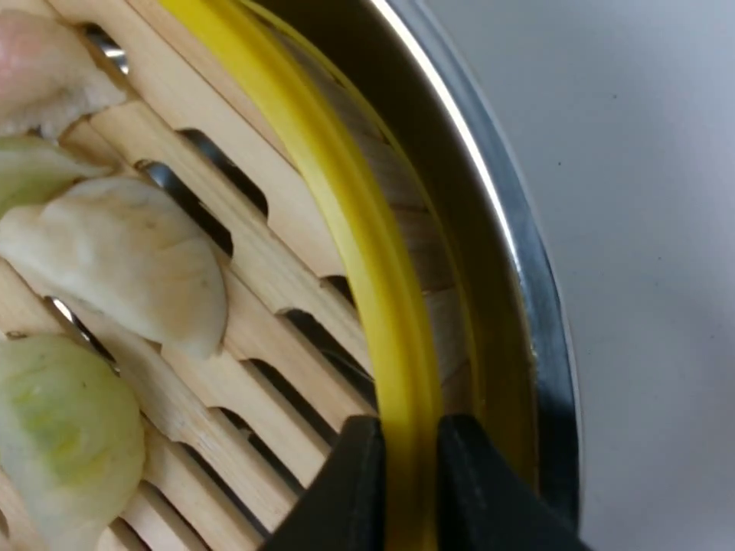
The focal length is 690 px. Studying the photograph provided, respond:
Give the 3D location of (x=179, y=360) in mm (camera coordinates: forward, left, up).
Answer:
(169, 45, -21)

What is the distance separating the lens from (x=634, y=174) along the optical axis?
0.201 meters

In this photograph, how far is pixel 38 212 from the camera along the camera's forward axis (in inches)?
6.33

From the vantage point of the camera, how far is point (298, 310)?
0.165 meters

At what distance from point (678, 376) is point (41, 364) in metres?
0.169

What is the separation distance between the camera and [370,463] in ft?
0.317

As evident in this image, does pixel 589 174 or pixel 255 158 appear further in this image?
pixel 589 174

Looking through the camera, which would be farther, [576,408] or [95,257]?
[95,257]

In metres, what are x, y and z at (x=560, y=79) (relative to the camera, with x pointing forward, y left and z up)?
(0.205, -0.057, 0.058)

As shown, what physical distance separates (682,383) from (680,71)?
0.089 meters

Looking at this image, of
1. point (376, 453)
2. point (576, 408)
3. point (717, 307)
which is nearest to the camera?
point (376, 453)

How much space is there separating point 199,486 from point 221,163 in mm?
78

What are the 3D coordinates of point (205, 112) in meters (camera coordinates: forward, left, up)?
(0.165, 0.038, 0.038)

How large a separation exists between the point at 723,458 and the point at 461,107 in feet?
0.436

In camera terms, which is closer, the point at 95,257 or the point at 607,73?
the point at 95,257

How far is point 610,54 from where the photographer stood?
0.202 meters

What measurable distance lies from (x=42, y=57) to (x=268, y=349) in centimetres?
8.4

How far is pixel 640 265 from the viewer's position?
0.201m

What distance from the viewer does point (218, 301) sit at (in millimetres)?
165

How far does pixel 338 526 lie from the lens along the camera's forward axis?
80 millimetres

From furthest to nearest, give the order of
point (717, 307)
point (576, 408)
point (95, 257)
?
1. point (717, 307)
2. point (95, 257)
3. point (576, 408)

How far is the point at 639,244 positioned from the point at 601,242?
0.011 meters

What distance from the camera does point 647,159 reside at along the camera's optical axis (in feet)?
0.656
